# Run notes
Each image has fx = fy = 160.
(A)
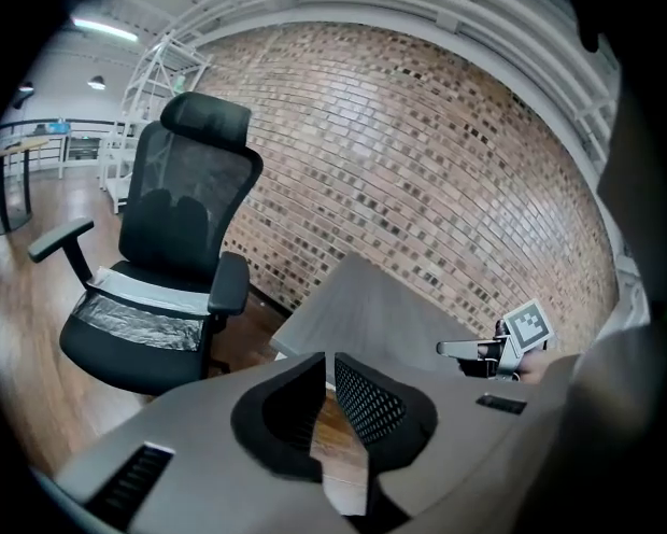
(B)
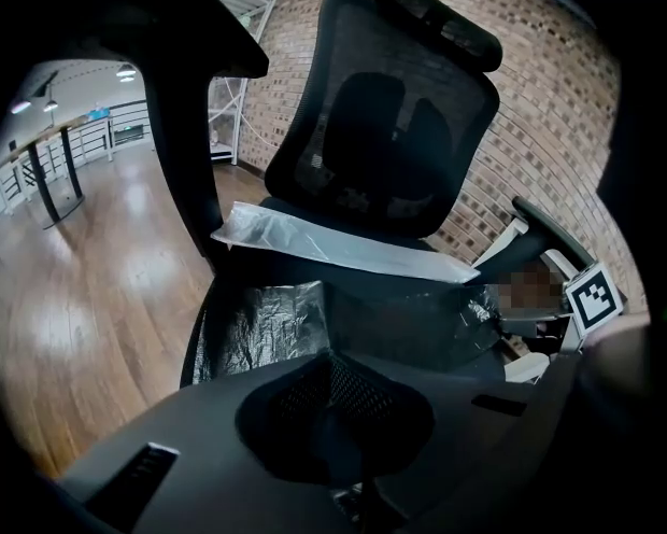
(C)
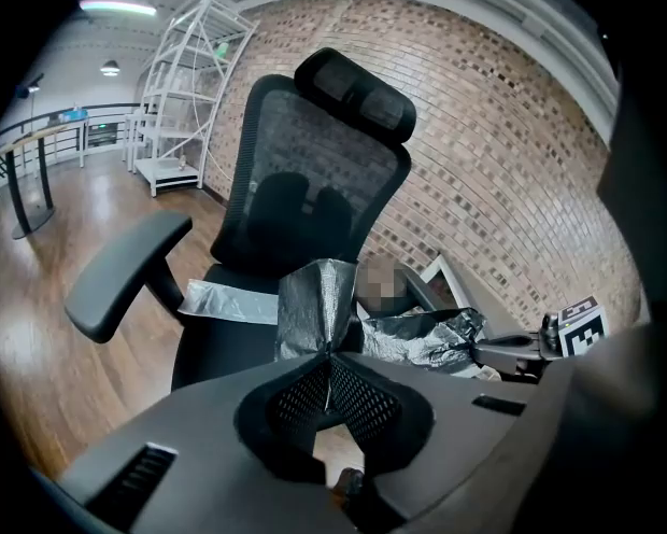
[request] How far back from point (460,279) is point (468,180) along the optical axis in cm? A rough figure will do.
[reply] 16
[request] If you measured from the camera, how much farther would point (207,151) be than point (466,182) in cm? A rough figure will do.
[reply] 59
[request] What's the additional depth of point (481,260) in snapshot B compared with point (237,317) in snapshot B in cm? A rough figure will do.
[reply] 63
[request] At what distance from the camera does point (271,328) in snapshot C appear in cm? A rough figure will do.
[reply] 38
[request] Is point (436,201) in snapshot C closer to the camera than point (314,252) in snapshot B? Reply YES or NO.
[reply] NO
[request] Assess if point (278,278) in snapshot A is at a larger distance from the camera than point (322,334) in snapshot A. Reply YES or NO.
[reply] YES
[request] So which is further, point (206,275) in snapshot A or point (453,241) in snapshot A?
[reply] point (453,241) in snapshot A
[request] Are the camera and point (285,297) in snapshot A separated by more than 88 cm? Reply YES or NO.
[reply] YES
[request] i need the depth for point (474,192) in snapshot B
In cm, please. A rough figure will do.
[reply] 67
